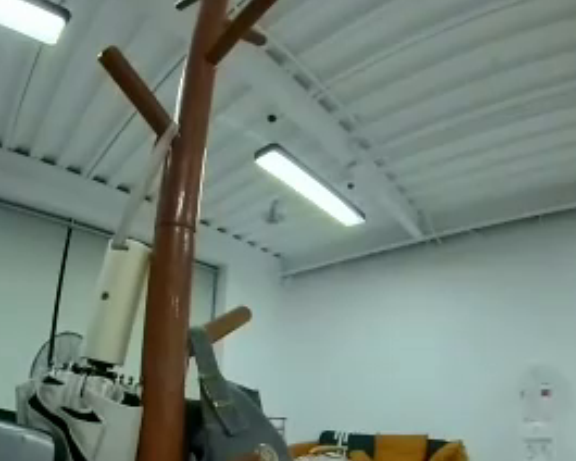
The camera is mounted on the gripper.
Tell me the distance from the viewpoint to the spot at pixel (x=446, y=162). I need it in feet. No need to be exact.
Close to 8 feet.
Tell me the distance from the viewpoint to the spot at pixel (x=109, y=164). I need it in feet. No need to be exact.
Close to 9 feet.
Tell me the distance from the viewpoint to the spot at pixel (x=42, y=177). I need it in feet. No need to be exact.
Close to 8 feet.
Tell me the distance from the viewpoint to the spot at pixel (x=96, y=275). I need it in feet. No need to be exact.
Close to 9 feet.
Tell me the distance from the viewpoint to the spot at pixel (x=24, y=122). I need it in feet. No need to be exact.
Close to 7 feet.
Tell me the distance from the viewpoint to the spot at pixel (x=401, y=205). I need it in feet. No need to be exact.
Close to 10 feet.
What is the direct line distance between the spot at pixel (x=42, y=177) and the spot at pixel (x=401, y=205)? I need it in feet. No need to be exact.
10 feet or so.
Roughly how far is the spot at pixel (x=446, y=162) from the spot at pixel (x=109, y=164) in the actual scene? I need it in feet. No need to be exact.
It comes to 9 feet.
